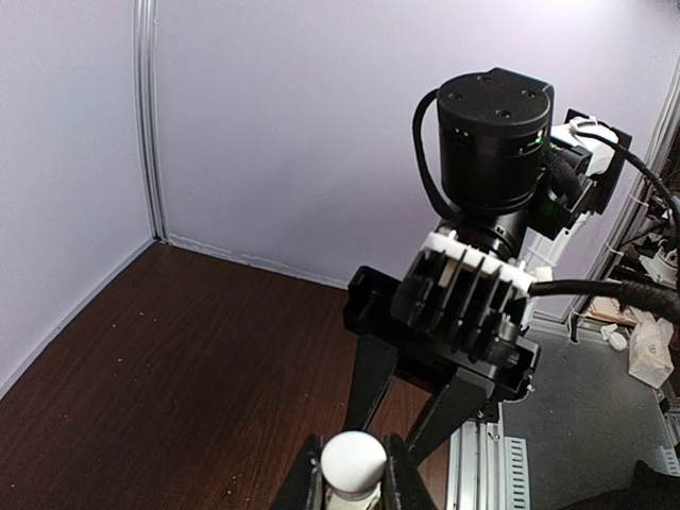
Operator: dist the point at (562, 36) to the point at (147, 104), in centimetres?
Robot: 81.3 cm.
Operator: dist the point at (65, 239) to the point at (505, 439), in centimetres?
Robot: 84.6 cm.
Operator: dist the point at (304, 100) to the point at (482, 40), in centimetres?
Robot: 32.8 cm.
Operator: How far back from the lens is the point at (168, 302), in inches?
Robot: 24.6 in.
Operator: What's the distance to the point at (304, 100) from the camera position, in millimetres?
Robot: 596 mm.
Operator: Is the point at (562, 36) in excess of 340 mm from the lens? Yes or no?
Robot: Yes.
